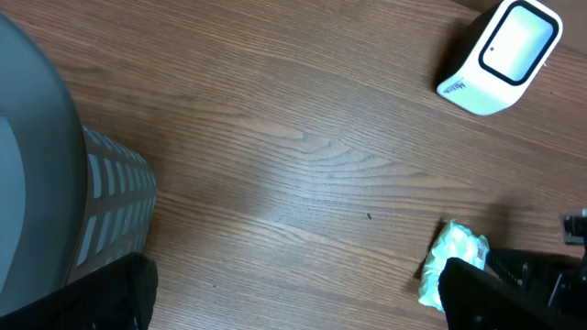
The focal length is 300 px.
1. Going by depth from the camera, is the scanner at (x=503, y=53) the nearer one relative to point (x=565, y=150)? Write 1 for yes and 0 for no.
1
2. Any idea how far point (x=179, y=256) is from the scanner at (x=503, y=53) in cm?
That's roughly 47.1 centimetres.
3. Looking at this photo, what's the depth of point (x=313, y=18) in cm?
The depth is 40.4 centimetres.
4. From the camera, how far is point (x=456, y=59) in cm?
40.8 centimetres or so.
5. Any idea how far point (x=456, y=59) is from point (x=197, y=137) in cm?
It comes to 36.4 centimetres.
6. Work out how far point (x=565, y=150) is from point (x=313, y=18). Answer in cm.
Roughly 43.9 centimetres.
